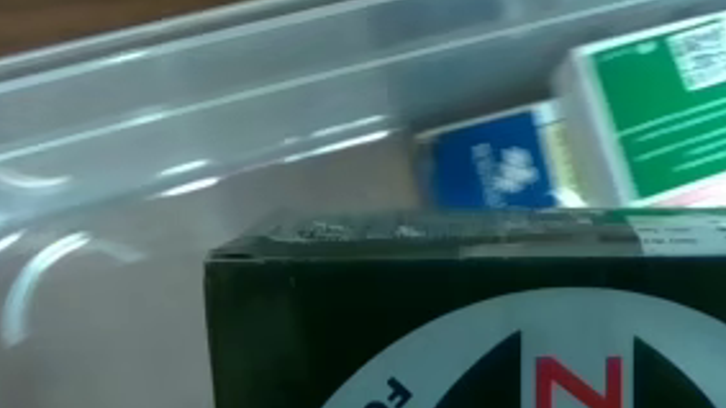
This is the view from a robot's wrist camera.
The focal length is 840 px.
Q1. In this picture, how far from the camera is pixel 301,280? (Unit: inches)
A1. It's about 2.8 in away.

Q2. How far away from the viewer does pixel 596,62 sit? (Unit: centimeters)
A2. 17.8 cm or so.

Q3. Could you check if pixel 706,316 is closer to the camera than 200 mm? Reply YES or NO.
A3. YES

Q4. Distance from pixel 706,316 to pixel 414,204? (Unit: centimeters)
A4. 16.7 cm

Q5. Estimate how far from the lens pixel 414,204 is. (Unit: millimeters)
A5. Depth: 231 mm.

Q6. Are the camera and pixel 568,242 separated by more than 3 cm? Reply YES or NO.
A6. YES

